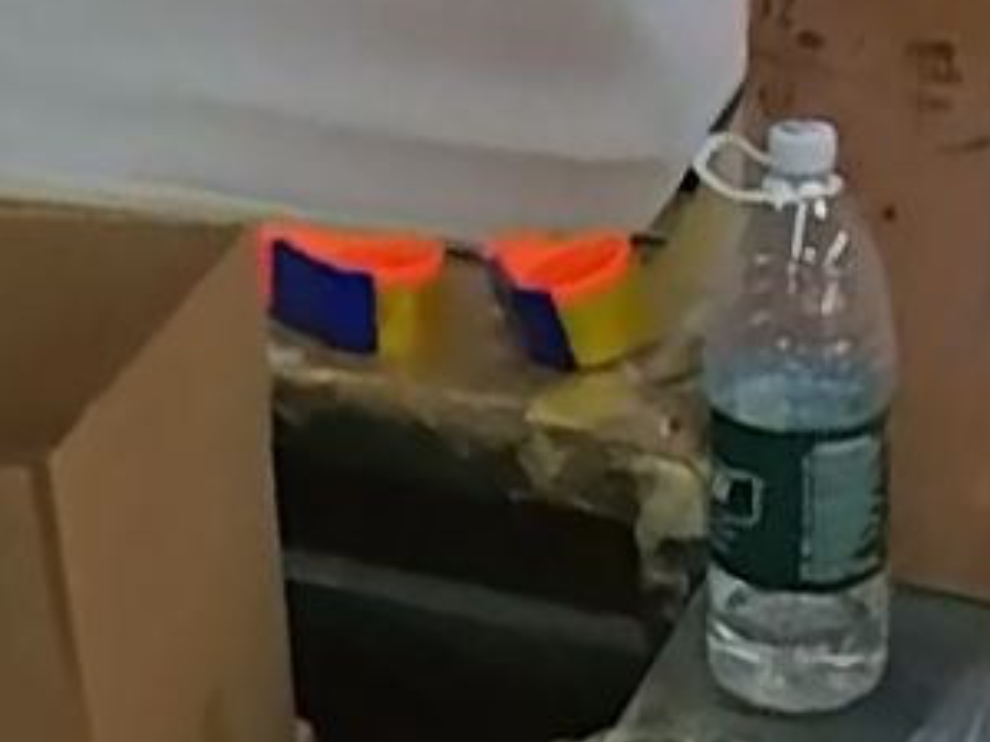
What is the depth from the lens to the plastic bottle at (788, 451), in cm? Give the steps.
Edges: (799, 118), (799, 712)
Real size parallel to the image plane ~ 32.2 cm
Apparent size = 712 - 118 = 594 px
Focal length ~ 1870 px
Depth = focal length * real size / apparent size = 1870 * 32.2 / 594 = 101.4 cm
